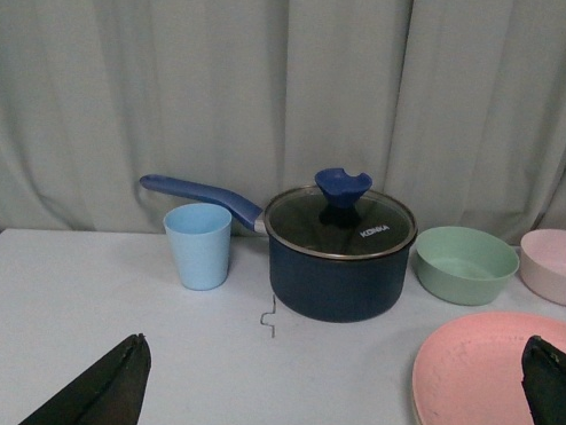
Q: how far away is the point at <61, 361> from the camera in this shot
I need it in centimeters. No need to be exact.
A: 44 cm
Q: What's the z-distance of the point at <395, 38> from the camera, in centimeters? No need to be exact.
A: 49 cm
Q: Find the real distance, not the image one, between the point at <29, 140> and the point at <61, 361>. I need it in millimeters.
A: 292 mm
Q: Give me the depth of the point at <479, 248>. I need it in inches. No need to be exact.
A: 23 in
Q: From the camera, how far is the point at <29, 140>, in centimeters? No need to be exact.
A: 58 cm
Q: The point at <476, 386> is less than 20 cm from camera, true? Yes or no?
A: no
